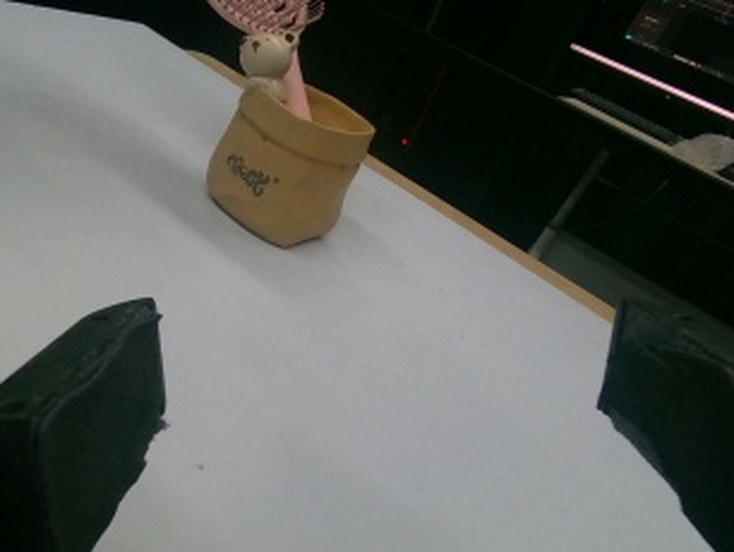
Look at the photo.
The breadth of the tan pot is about 8 cm.
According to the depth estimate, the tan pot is 28 cm from the camera.
